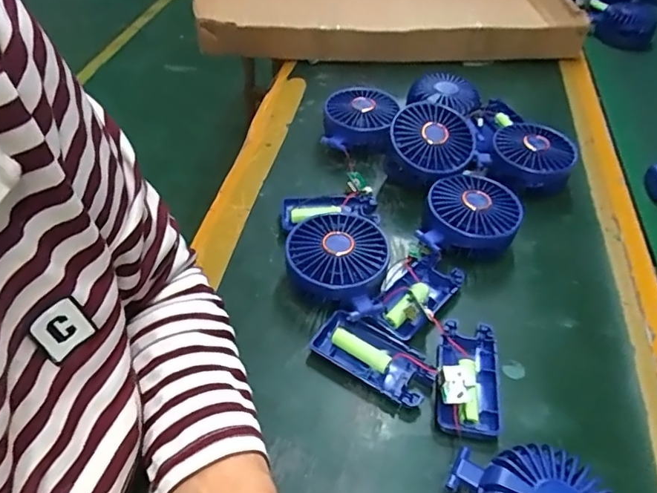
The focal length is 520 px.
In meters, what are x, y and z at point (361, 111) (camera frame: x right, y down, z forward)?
(0.037, -0.151, 0.583)

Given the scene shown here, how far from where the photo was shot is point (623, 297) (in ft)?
1.495

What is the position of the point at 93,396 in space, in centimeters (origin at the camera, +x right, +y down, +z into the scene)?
(-11.2, 7.2, 25.0)

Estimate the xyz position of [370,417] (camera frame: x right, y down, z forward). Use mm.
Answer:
(30, 125, 376)

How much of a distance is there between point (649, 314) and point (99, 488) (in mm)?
436

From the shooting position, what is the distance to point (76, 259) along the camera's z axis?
233mm

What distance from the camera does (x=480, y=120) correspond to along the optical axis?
23.18 inches

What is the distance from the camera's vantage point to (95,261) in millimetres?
244

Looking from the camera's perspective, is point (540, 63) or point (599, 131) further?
point (540, 63)

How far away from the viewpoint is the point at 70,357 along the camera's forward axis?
0.779 ft

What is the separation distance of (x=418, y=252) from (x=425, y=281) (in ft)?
0.108

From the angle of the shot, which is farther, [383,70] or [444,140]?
[383,70]

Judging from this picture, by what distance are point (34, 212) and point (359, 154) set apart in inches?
16.38

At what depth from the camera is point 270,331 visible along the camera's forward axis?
1.415 ft

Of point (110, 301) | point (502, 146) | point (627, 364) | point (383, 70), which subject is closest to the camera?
point (110, 301)

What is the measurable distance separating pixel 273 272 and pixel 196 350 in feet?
0.504

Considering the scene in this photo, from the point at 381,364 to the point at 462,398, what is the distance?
6.6cm

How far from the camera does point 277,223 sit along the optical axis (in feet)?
1.681

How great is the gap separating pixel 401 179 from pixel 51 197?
39.3 centimetres

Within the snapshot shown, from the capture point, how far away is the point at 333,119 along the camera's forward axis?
0.581 meters

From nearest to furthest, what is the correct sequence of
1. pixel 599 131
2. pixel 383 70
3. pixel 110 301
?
pixel 110 301, pixel 599 131, pixel 383 70

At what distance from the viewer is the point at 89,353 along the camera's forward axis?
24.6cm

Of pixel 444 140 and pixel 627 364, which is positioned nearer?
pixel 627 364
